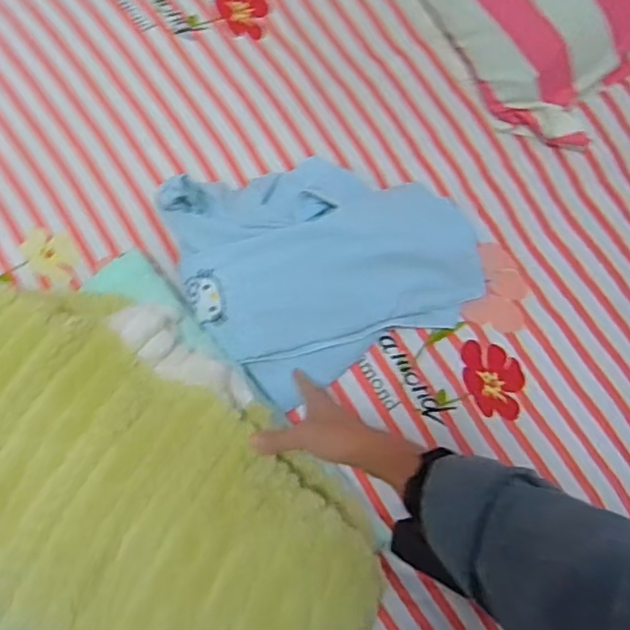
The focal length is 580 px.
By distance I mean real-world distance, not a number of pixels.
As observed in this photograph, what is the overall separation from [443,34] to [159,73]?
0.40 metres

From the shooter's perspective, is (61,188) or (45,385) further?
(61,188)

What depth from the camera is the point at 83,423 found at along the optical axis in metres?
0.53

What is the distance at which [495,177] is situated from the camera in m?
0.81

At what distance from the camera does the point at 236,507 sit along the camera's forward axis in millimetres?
535

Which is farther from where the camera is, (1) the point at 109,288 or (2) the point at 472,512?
(1) the point at 109,288

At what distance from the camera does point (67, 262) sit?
0.71m

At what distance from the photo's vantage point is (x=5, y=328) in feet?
1.75

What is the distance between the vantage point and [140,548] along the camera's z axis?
51.4 centimetres

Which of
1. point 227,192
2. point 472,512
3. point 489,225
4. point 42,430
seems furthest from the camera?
point 489,225

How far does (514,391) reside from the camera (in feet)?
2.58

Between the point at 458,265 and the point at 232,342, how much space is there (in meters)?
0.29

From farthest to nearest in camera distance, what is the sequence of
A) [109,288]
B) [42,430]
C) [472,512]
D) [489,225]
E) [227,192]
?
[489,225]
[227,192]
[109,288]
[42,430]
[472,512]

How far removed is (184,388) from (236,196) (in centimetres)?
28.2

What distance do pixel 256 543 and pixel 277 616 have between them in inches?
2.31

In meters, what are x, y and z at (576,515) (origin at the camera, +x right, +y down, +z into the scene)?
(0.148, 0.113, 0.383)

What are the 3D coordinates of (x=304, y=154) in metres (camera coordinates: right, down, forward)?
(-0.020, -0.221, 0.768)

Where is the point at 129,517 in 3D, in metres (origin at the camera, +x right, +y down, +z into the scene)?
(-0.169, 0.176, 0.515)

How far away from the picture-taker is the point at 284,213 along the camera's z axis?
2.337ft

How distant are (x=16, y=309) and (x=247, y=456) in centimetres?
26.9

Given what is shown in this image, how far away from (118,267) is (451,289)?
41.2 cm

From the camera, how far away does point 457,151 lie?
80.8 centimetres
